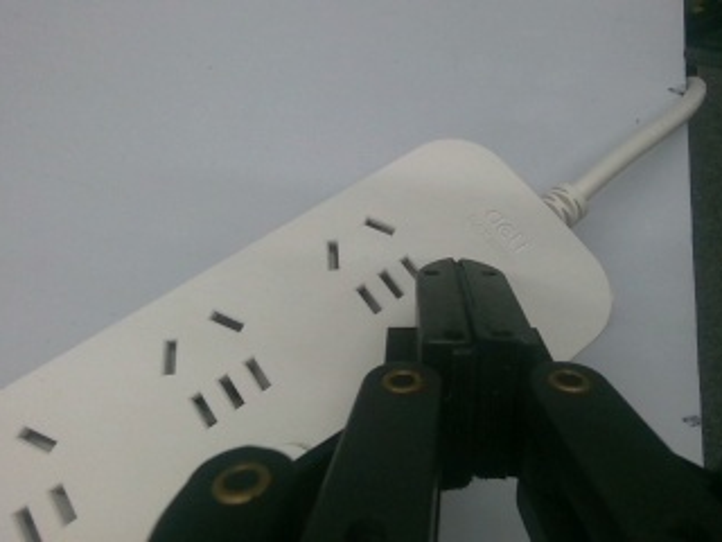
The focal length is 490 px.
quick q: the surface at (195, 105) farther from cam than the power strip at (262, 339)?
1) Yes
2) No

1

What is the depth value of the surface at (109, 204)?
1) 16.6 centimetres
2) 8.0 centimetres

1

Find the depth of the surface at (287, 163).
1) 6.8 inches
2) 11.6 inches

1

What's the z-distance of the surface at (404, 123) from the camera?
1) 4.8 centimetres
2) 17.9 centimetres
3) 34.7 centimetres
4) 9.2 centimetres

2

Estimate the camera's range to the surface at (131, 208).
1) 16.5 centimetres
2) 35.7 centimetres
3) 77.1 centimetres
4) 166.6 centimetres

1

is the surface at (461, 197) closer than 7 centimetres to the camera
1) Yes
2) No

2

